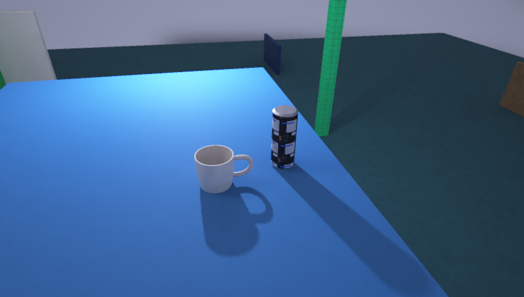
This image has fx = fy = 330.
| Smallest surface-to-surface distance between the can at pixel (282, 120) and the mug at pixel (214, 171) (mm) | 60 |
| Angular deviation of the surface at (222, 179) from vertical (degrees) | 5 |
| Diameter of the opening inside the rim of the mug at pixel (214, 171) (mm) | 72 |
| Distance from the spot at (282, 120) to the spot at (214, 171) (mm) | 170 |
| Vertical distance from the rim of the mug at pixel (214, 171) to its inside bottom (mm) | 66 |
